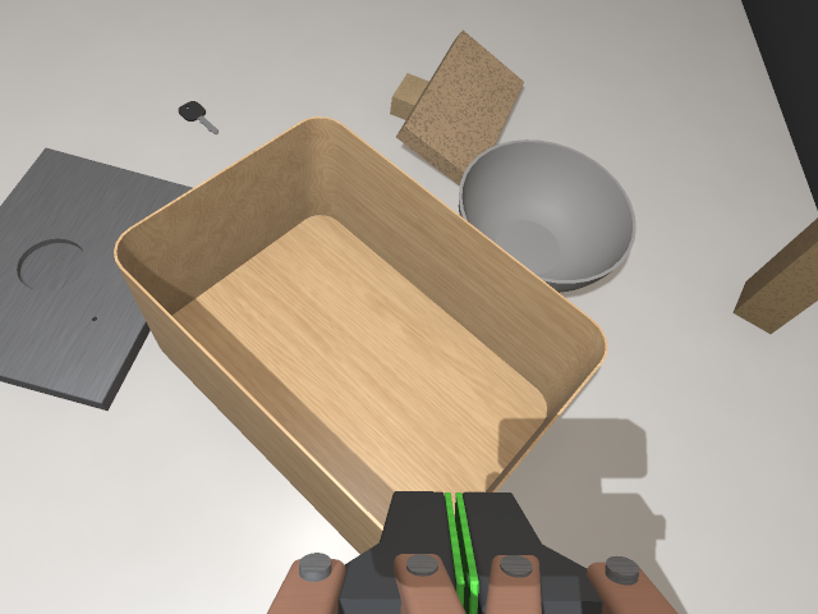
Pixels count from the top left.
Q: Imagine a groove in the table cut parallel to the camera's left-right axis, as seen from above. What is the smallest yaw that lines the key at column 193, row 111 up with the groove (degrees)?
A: 44 degrees
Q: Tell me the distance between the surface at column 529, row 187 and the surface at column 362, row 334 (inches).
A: 9.3 in
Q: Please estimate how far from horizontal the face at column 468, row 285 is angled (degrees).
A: 90 degrees
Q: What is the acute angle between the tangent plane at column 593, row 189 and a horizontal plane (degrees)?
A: 69 degrees
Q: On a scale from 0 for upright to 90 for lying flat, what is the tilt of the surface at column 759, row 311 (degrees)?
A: 0 degrees
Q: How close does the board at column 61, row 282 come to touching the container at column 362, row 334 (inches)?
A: 0.2 in
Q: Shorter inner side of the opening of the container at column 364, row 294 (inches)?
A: 7.9 in
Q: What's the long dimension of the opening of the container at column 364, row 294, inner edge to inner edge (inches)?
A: 11.5 in
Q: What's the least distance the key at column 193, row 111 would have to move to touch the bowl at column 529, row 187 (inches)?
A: 10.4 in
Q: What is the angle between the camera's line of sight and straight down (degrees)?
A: 31 degrees
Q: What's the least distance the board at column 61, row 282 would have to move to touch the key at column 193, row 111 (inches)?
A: 3.3 in
